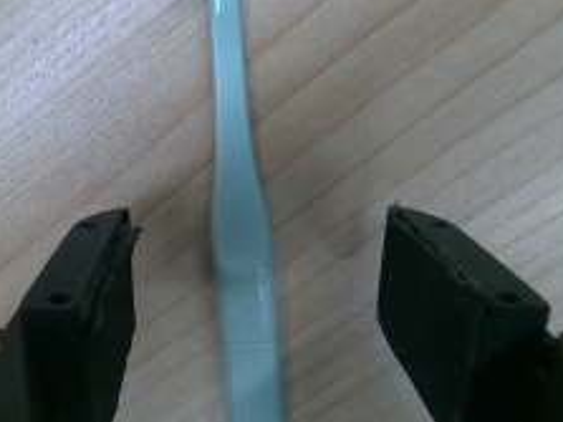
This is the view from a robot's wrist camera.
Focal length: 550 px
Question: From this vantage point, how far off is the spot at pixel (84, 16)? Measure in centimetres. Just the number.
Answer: 10.4

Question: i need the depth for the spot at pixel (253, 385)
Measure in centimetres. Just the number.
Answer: 12.6

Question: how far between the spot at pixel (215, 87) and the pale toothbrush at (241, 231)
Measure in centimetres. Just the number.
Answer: 3.0

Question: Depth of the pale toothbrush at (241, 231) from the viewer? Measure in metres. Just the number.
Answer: 0.116

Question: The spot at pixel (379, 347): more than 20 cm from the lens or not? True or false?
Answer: false

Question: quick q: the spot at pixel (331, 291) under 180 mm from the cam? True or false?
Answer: true

